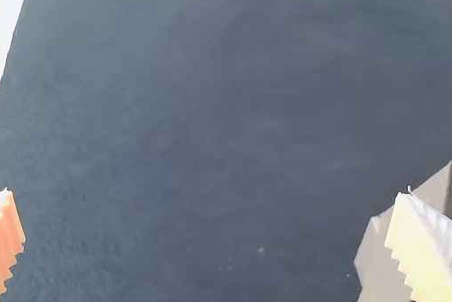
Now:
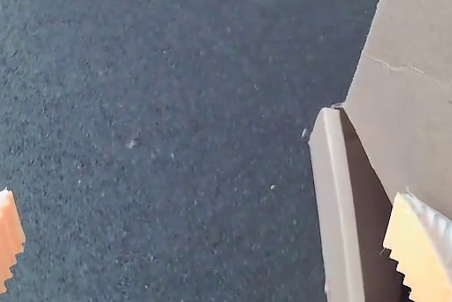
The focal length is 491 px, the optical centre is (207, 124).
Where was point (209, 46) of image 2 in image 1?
[306, 194]
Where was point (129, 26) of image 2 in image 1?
[255, 180]
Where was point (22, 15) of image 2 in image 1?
[177, 165]
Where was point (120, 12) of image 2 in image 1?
[249, 171]
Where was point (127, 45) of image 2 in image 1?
[254, 191]
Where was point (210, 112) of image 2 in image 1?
[308, 233]
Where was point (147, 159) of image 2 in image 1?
[268, 259]
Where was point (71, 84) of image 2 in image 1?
[216, 212]
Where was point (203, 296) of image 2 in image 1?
out of view
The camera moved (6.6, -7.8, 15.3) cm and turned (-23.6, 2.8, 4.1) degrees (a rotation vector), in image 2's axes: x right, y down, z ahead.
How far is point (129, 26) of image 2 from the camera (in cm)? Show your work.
In image 1: (255, 180)
Lens distortion: small
Corrected for the turn = (255, 180) rotated by (23.6, -2.8, -4.1) degrees = (229, -30)
Disparity in x = 229 − 129 = 100 px
Pixels from centre = 229 − 207 = 22 px
Depth = (focal length × move right − pixels from centre × move ahead) / disparity = (491 × 6.6 − 22 × 15.3) / 100 = (3240.6 − 336.6) / 100 = 2904 / 100 = 29.0 cm
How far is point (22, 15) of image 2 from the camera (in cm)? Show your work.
In image 1: (177, 165)
Lens distortion: too large to triangulate
Depth ≈ 29.6 cm
